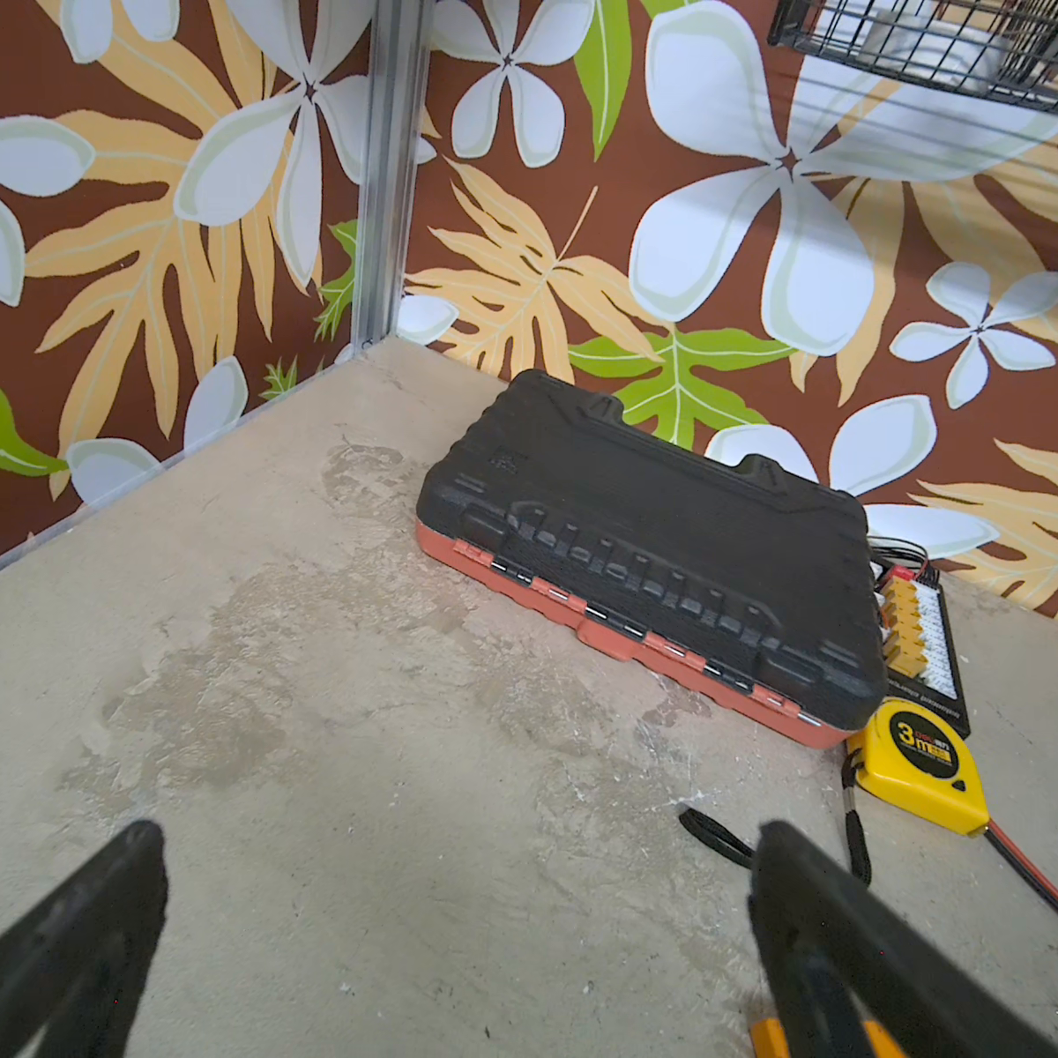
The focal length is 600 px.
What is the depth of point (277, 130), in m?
0.439
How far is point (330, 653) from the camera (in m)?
0.320
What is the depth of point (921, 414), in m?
0.470
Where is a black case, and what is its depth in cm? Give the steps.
Pixel: (718, 556)
Edges: (459, 440), (880, 631)
Span in the image = sqrt((880 - 459)**2 + (631 - 440)**2) = 462 px
True span ~ 25.8 cm
Distance = focal length * true span / span in the image = 600 * 25.8 / 462 = 33.5 cm
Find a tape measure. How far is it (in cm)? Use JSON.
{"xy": [917, 769], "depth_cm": 30.1}
